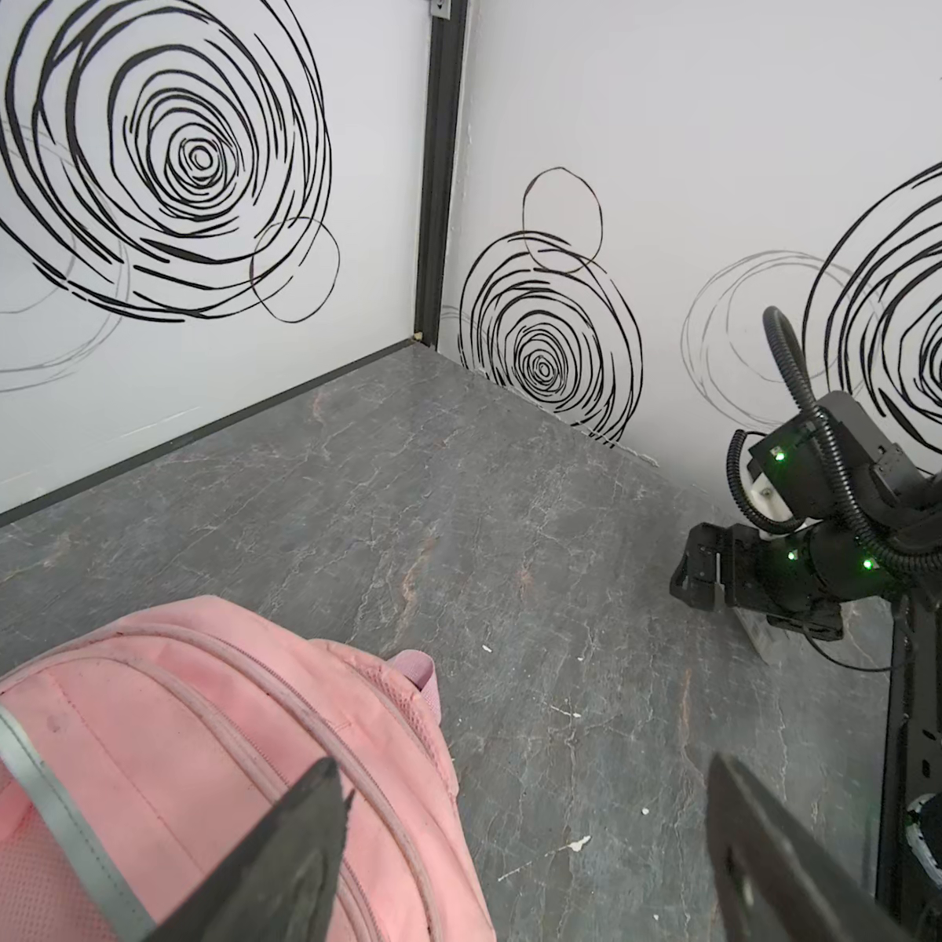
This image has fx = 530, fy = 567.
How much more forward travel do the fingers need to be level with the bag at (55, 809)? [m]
0.071 metres.

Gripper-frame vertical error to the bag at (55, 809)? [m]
0.112 metres down.

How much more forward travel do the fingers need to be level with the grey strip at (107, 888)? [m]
0.051 metres.

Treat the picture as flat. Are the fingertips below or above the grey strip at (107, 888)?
Above.

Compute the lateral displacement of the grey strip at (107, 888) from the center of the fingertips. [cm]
15.5 centimetres left.

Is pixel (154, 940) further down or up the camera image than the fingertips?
Down.

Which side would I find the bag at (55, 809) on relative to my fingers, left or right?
Left.

